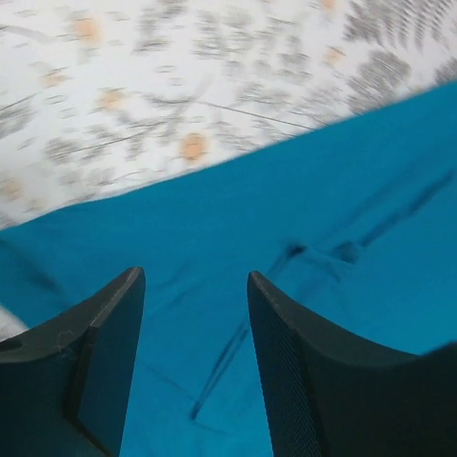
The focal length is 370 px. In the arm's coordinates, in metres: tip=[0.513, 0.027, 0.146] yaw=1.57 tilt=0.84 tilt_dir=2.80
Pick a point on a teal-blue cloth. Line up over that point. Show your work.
Teal-blue cloth: pixel (425, 286)
Spot straight below the gripper: (134, 240)
Offset right in the picture ≈ 0.290 m
Offset up in the picture ≈ -0.057 m
Picture right, in the arm's axes = (cos(yaw), sin(yaw)) = (cos(1.57), sin(1.57)) = (0.001, 1.000)
Picture up, in the arm's axes = (-sin(yaw), cos(yaw)) = (-1.000, 0.001)
Move = offset right × picture right + offset up × picture up = 0.290 × (0.001, 1.000) + (-0.057) × (-1.000, 0.001) = (0.057, 0.290) m
Target = tip + move = (0.513, 0.027) + (0.057, 0.290) = (0.570, 0.317) m
Distance to move = √(0.057² + 0.290²) = 0.296 m
Lined up before the move (within 0.02 m)? 0.296 ≥ 0.02, so no
